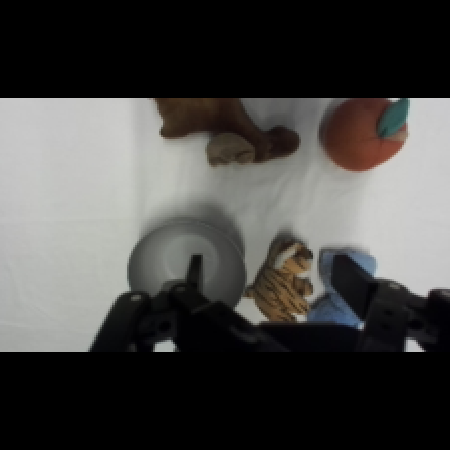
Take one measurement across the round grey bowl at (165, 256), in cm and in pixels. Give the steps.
Physical span ≈ 17.4 cm
Edge pixels: (132, 253), (244, 269)
Apparent span = sqrt((244 - 132)^2 + (269 - 253)^2) = 113 px
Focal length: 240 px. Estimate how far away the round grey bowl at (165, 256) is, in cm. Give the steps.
Depth = focal length * physical span / apparent span = 240 * 17.4 / 113 = 37.0 cm
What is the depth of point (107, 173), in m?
0.373
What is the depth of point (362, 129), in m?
0.295
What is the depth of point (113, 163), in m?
0.369
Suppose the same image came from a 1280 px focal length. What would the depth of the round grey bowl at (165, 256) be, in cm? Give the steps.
Depth = focal length * physical span / apparent span = 1280 * 17.4 / 113 = 197.1 cm
